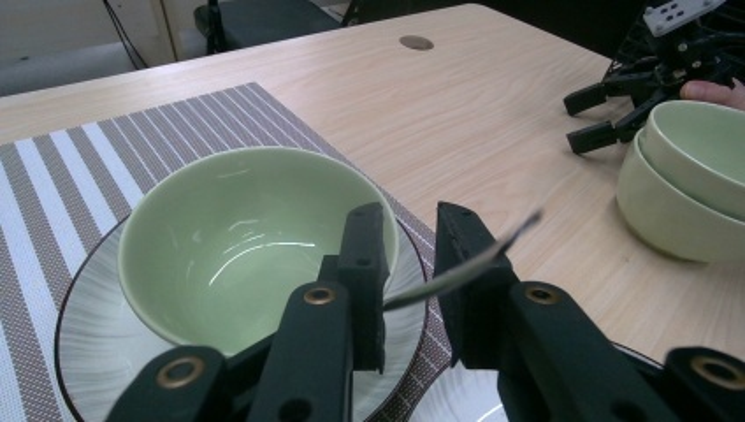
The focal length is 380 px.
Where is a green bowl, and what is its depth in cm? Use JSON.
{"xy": [234, 229], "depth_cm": 22.1}
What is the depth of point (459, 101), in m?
0.432
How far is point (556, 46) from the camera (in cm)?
59.3
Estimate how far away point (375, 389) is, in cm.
17.8
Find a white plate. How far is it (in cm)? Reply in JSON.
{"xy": [108, 345], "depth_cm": 18.6}
